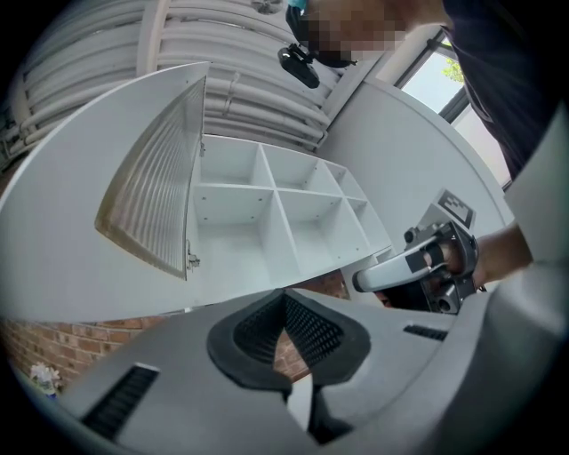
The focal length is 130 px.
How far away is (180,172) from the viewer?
0.732 feet

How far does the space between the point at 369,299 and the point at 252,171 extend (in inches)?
35.70

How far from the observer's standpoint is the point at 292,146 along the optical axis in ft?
4.711

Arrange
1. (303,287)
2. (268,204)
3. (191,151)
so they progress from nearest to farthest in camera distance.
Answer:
(191,151) → (268,204) → (303,287)

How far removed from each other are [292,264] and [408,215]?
3.441 feet

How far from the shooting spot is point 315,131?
1230 mm

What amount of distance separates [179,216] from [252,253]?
1.284ft

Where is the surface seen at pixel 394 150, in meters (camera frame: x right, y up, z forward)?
(0.928, 0.634, 0.852)

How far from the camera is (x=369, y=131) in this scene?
1.010 m

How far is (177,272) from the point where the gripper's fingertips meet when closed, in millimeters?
186

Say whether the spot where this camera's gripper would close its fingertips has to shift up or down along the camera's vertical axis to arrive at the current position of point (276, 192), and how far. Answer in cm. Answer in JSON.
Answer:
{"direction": "up", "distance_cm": 17.5}

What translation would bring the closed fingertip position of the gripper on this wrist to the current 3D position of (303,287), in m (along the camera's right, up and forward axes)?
(0.096, -0.279, 0.564)

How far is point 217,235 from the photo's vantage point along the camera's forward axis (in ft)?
1.795

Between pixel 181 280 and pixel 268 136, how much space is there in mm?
1475

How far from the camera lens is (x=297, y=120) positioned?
1.206 metres

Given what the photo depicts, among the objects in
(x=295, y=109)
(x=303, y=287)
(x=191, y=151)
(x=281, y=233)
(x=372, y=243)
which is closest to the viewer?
(x=191, y=151)

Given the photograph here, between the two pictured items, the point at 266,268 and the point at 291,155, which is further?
the point at 291,155

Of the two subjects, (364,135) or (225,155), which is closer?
(225,155)

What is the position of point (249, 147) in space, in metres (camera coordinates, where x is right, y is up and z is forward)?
(-0.174, 0.390, 0.605)

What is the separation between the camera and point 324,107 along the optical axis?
4.297 ft

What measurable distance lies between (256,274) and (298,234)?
0.322 metres

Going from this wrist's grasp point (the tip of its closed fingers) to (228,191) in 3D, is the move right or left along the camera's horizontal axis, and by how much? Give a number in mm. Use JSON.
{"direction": "left", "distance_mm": 192}

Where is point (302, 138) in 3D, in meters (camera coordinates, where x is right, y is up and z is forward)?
(0.205, 0.969, 1.320)

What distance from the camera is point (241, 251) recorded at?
22.06 inches

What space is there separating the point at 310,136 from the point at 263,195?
1265 mm

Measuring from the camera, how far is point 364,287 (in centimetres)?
12.3

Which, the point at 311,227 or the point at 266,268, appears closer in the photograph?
the point at 266,268
